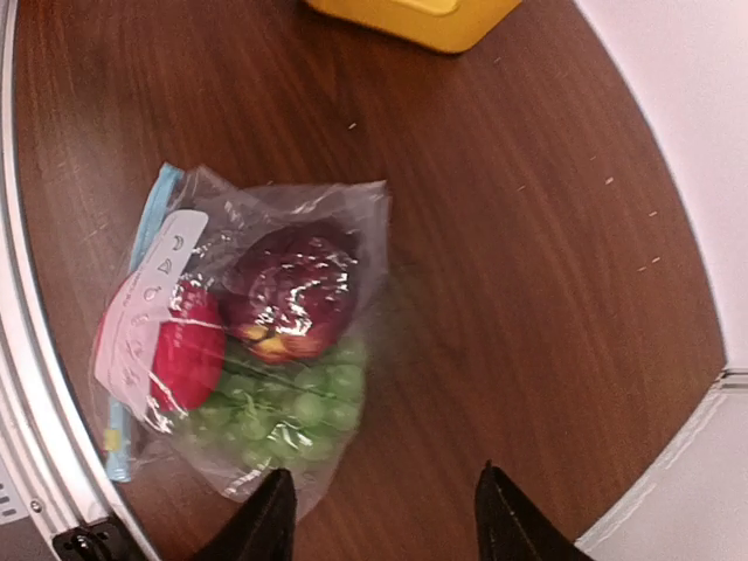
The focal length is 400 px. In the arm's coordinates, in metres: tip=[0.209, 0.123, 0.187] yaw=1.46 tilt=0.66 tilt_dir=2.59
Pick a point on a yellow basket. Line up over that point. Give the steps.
Yellow basket: at (448, 26)
Where the gripper would land: (304, 401)
Gap right in the image ≈ 0.103 m
Gap up in the image ≈ 0.299 m
Image right, in the arm's axes = (cos(yaw), sin(yaw)) = (cos(1.46), sin(1.46)) = (0.111, 0.994)
Image up, in the arm's axes = (-sin(yaw), cos(yaw)) = (-0.994, 0.111)
Move = gap right × image right + gap up × image up = 0.103 × (0.111, 0.994) + 0.299 × (-0.994, 0.111) = (-0.286, 0.136) m
Goal = tip + move = (0.209, 0.123) + (-0.286, 0.136) = (-0.077, 0.259) m
Length of the move = √((-0.286)² + 0.136²) = 0.317 m
Already lined up (within 0.02 m)? 0.317 ≥ 0.02, so no
